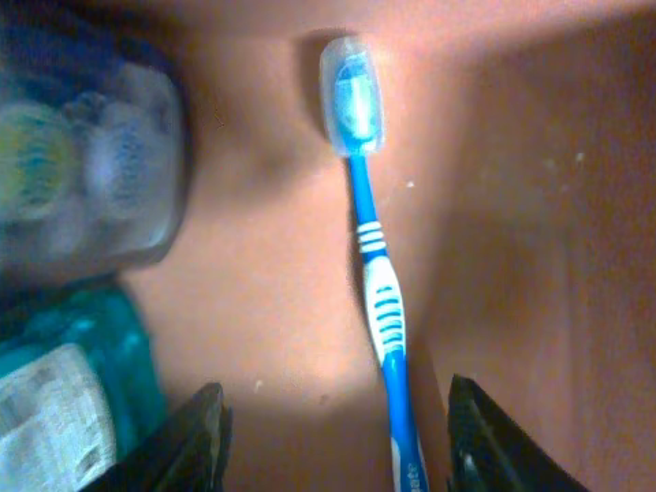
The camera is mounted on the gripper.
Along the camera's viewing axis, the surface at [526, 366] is 7 in out.
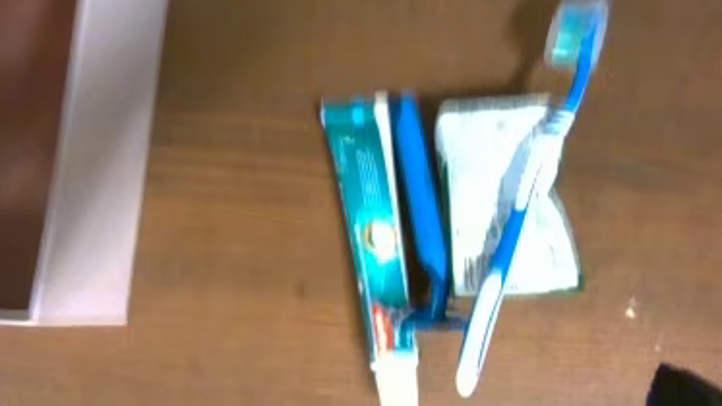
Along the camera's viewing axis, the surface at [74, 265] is 9 in out.
